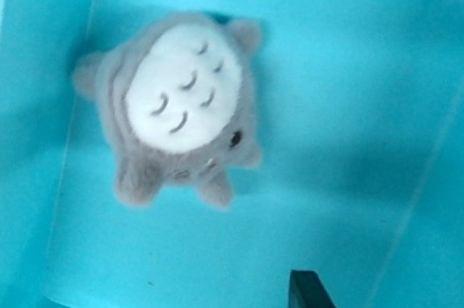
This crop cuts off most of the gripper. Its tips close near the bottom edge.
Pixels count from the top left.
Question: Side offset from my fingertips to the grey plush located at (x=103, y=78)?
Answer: 0.024 m to the left

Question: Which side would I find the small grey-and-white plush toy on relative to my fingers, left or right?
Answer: right

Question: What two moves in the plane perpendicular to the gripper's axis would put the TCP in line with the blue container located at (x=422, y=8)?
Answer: 0.148 m to the right, 0.106 m up

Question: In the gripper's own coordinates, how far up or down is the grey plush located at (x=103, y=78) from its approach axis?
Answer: 0.068 m up

